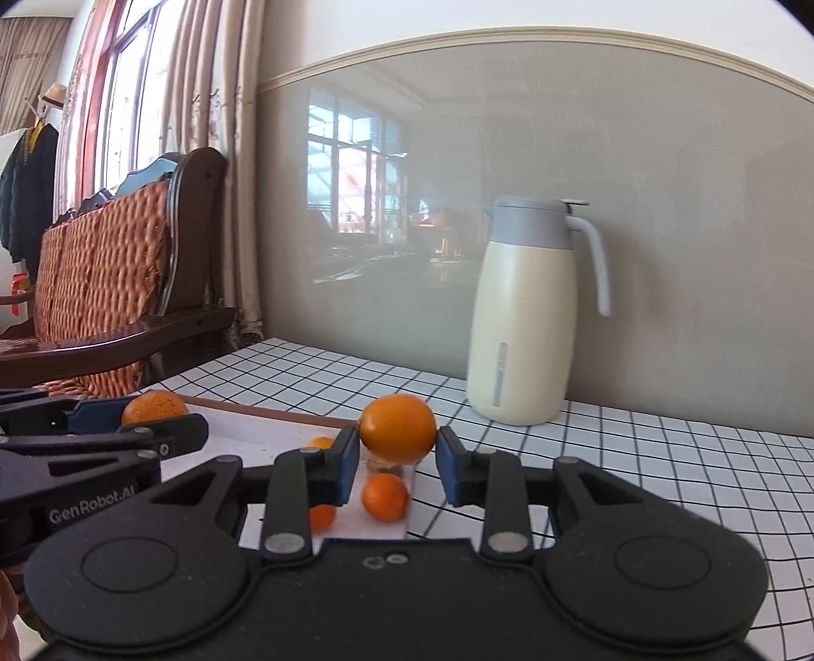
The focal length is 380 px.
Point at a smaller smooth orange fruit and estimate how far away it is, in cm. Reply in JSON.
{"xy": [156, 404], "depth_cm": 15.7}
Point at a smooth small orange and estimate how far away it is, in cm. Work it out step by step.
Pixel: (397, 425)
Endpoints: (397, 393), (397, 462)
Apparent span = 462 − 393 = 69 px
True span ≈ 2.6 cm
Distance from the camera = focal length × true span ÷ apparent span = 380 × 2.6 ÷ 69 = 14.3 cm
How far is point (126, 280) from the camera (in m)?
0.672
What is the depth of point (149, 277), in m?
0.629
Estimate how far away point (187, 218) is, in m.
0.626
